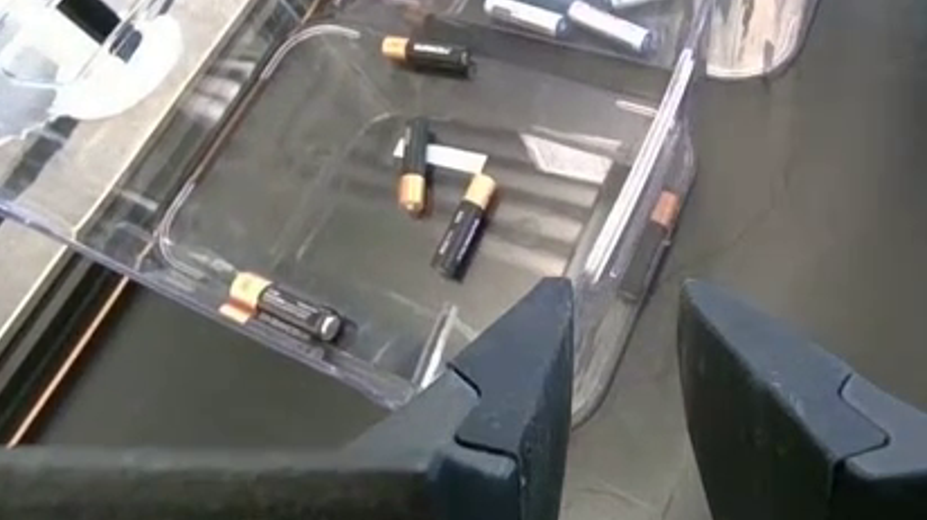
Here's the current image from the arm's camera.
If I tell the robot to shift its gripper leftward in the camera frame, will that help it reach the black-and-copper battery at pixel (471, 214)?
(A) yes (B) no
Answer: A
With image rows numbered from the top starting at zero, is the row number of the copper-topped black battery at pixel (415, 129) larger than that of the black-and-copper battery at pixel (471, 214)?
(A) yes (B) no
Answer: B
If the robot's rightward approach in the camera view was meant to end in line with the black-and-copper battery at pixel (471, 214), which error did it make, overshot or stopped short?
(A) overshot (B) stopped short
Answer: A
